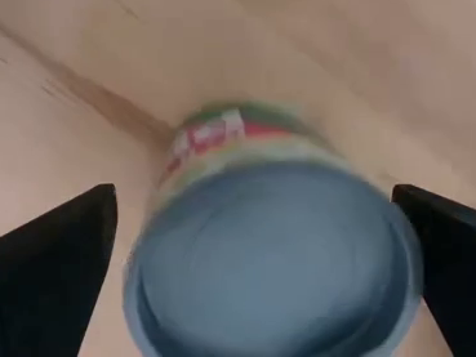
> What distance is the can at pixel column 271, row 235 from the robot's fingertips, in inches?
Around 0.8 in, I'd say.
